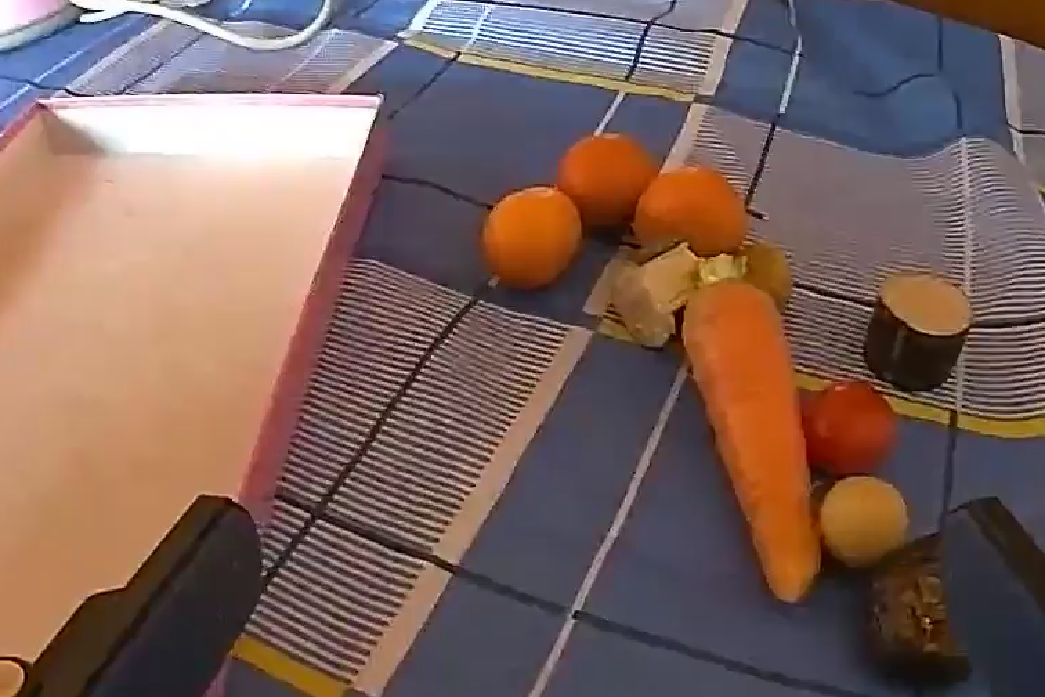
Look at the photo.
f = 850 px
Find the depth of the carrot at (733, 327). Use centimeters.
Roughly 25.4 centimeters.

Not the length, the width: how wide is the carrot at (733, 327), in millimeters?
I'd estimate 25 millimeters.

